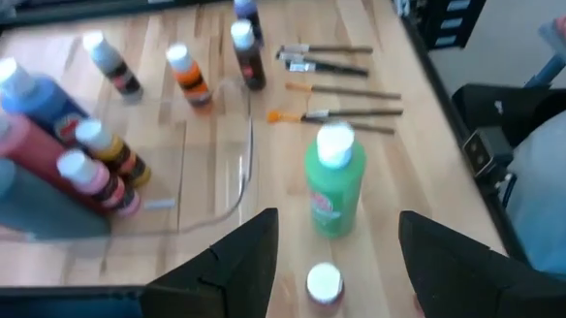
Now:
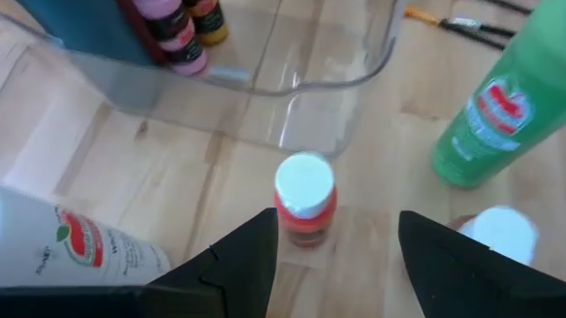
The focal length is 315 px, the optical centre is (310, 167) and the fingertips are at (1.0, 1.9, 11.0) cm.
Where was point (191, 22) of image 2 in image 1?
[120, 180]
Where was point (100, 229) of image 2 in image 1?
out of view
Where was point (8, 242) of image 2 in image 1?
out of view
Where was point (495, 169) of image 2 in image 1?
[346, 223]
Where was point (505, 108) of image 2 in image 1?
[318, 200]
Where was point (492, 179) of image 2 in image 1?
[355, 224]
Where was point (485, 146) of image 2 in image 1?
[325, 217]
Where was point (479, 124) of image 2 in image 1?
[316, 207]
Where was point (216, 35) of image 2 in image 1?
[142, 177]
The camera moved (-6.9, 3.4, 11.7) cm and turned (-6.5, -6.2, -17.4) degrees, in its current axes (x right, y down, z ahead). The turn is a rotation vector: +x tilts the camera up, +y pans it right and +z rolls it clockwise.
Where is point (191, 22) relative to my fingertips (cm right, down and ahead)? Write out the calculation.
Same point in image 1: (120, 180)
Lens distortion: small
Without the rotation = (120, 180) rotated by (6.5, 6.2, 17.4) degrees = (171, 95)
Shift in y = 95 - 22 = 73 px
Pixels from centre = 95 - 167 = -72 px
Depth = (focal length × move down - pixels from centre × move ahead) / shift = (315 × 3.4 - (-72) × 11.7) / 73 = (1071 - (-842.4)) / 73 = 1913.4 / 73 = 26.2 cm
Right of the camera ≈ -10.0 cm
Down from the camera ≈ -12.2 cm
Offset = (right, down, depth) - fingertips = (-10.0, -12.2, 26.2) - (1.0, 1.9, 11.0) = (-11.0, -14.1, 15.2) cm
Would closing now pinch that exact spot? no
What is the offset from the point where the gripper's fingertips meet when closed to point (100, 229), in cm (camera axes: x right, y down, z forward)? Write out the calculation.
Same point in image 1: out of view, so can't triangulate
Depth by eye ≈ 15.4 cm
Right of the camera = (x - centre x) × depth / focal length = (100 - 310) × 15.4 / 315 = -10.3 cm
Down from the camera = (y - centre y) × depth / focal length = (229 - 167) × 15.4 / 315 = 3.0 cm
Offset = (right, down, depth) - fingertips = (-10.3, 3.0, 15.4) - (1.0, 1.9, 11.0) = (-11.3, 1.1, 4.4) cm
Would closing now pinch that exact spot? no
